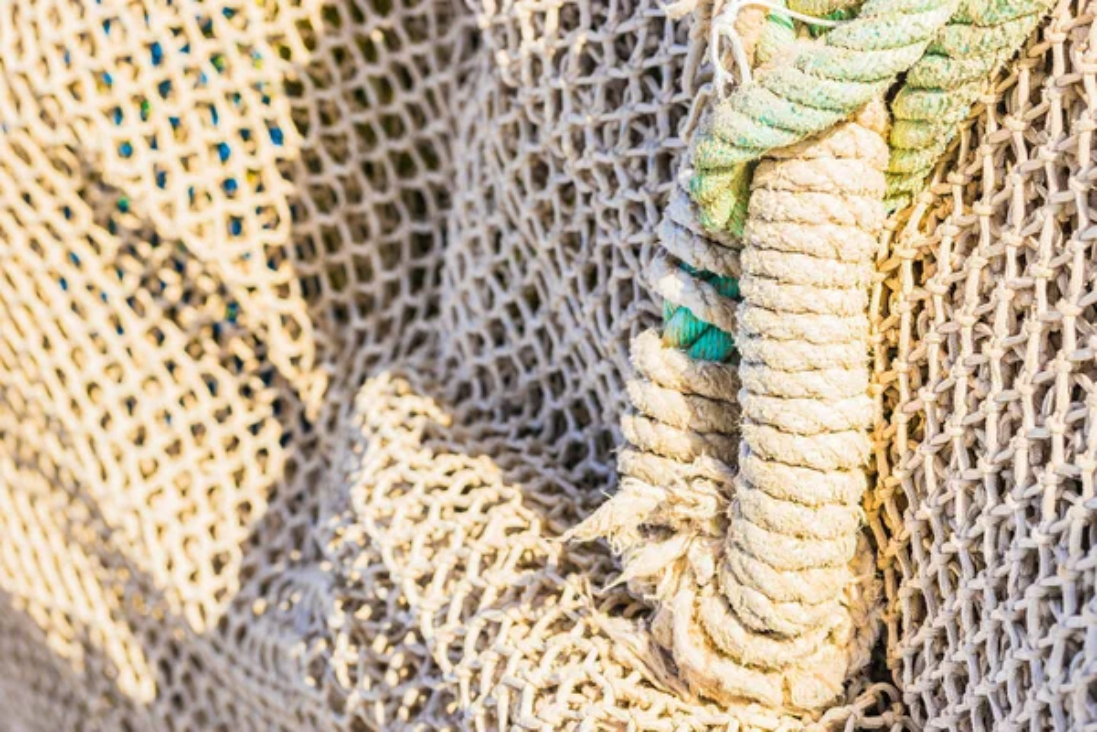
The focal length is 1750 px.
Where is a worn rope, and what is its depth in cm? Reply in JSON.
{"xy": [790, 456], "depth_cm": 61.3}
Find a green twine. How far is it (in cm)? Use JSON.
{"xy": [701, 330], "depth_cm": 65.4}
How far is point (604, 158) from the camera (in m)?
0.722
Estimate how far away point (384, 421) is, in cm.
82.1
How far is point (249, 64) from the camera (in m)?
0.856
